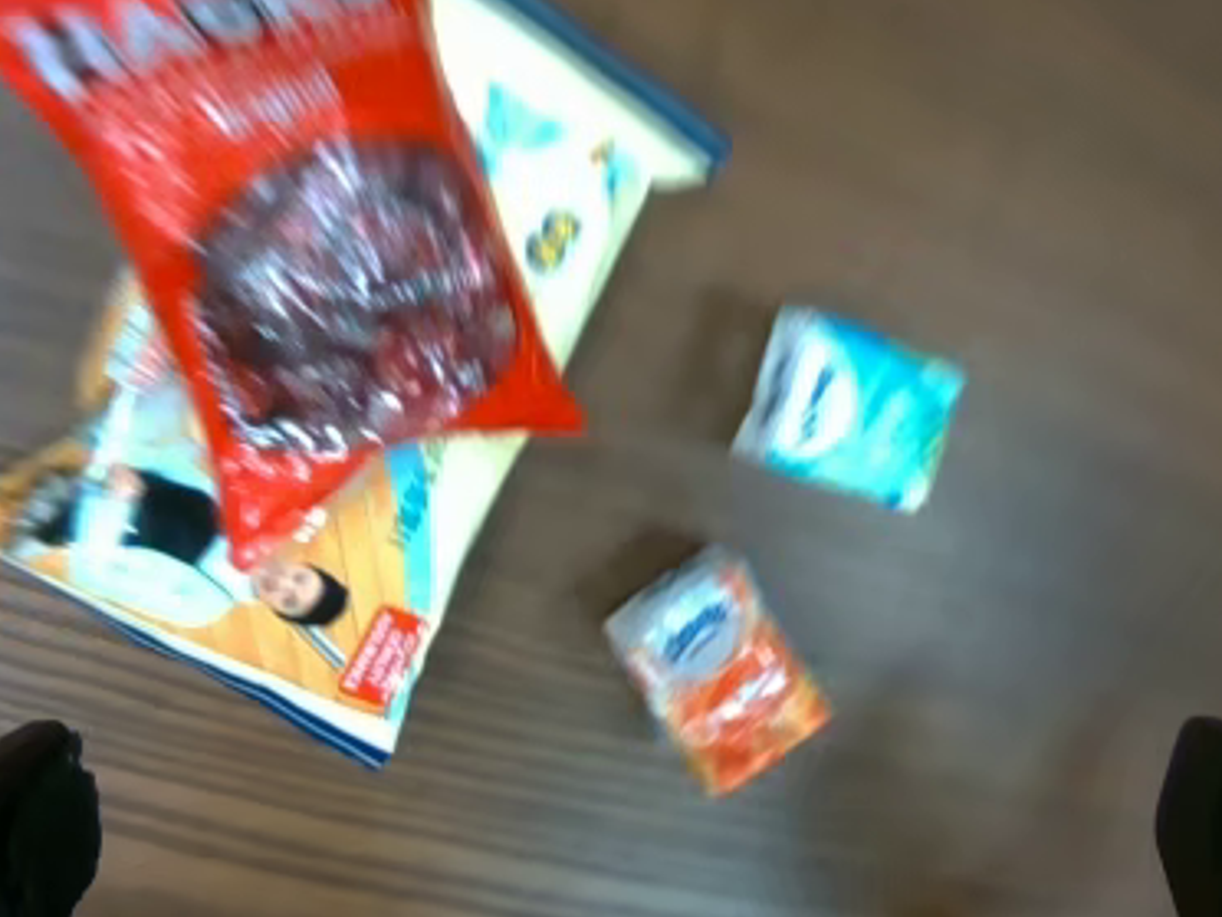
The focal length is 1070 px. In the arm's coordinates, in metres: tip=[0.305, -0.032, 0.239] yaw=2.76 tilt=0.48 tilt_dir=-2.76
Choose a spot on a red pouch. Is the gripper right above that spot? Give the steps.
Red pouch: pixel (202, 24)
Going straight down, the gripper lands at: (360, 439)
Error right in the image ≈ -0.034 m
Error up in the image ≈ 0.102 m
Image right, in the arm's axes = (cos(yaw), sin(yaw)) = (cos(2.76), sin(2.76)) = (-0.928, 0.372)
Image up, in the arm's axes = (-sin(yaw), cos(yaw)) = (-0.372, -0.928)
Move = error right × image right + error up × image up = -0.034 × (-0.928, 0.372) + 0.102 × (-0.372, -0.928) = (-0.006, -0.107) m
New position = tip + move = (0.305, -0.032) + (-0.006, -0.107) = (0.299, -0.139) m
Distance to move = √((-0.006)² + (-0.107)²) = 0.107 m
Lined up (within 0.02 m)? 0.107 ≥ 0.02, so no
